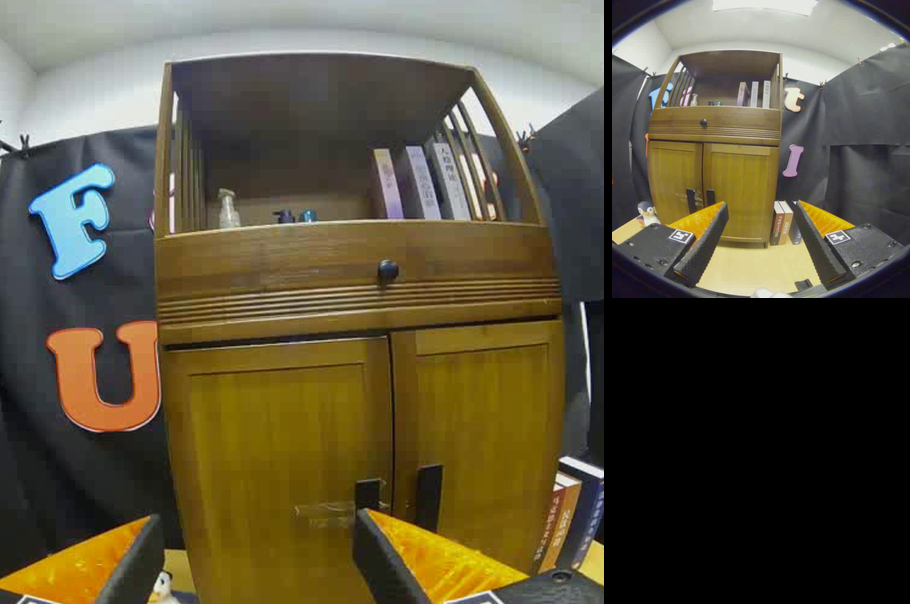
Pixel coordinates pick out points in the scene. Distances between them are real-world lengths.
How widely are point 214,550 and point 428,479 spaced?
289mm

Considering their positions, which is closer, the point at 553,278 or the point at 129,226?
the point at 553,278

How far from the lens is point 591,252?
3.058ft

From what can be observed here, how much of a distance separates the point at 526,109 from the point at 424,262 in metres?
1.299

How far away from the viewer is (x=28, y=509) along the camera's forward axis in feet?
2.191

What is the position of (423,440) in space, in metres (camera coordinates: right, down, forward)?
(0.151, 0.185, 0.427)

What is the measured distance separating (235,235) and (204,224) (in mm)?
334

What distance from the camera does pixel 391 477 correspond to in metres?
0.413

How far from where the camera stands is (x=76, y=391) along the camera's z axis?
79.9cm

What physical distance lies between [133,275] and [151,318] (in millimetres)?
130

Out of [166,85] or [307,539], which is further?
[166,85]

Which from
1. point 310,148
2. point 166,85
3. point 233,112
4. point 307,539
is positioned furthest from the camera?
point 310,148

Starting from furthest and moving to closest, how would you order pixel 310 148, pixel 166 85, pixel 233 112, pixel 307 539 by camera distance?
1. pixel 310 148
2. pixel 233 112
3. pixel 166 85
4. pixel 307 539

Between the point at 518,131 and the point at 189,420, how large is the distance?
1.455 m

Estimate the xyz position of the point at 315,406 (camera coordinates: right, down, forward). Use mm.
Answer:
(16, 132, 420)

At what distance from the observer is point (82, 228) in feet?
2.865

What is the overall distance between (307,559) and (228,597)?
0.450 ft

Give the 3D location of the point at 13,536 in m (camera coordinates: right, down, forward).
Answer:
(-0.698, 0.629, 0.581)

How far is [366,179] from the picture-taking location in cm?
82.5

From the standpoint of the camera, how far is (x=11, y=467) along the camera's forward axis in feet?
2.207

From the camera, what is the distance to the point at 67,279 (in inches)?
33.38

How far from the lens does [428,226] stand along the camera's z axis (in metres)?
0.473

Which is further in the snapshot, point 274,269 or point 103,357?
point 103,357
